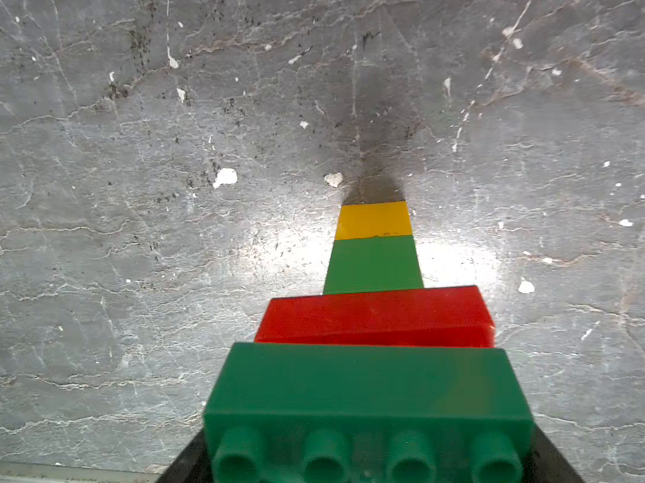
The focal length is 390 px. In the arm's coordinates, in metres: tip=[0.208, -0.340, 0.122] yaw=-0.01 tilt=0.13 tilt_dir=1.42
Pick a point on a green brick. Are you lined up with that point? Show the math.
Green brick: at (352, 436)
Going straight down, the gripper lands at: (369, 448)
Offset right in the picture ≈ -0.003 m
Offset up in the picture ≈ 0.019 m
Picture right, in the arm's axes = (cos(yaw), sin(yaw)) = (cos(-0.01), sin(-0.01)) = (1.000, -0.010)
Picture up, in the arm's axes = (-sin(yaw), cos(yaw)) = (0.010, 1.000)
Move = offset right × picture right + offset up × picture up = -0.003 × (1.000, -0.010) + 0.019 × (0.010, 1.000) = (-0.003, 0.019) m
New position = tip + move = (0.208, -0.340) + (-0.003, 0.019) = (0.205, -0.321) m
Distance to move = √((-0.003)² + 0.019²) = 0.019 m
Lined up (within 0.02 m)? 0.019 < 0.02, so yes
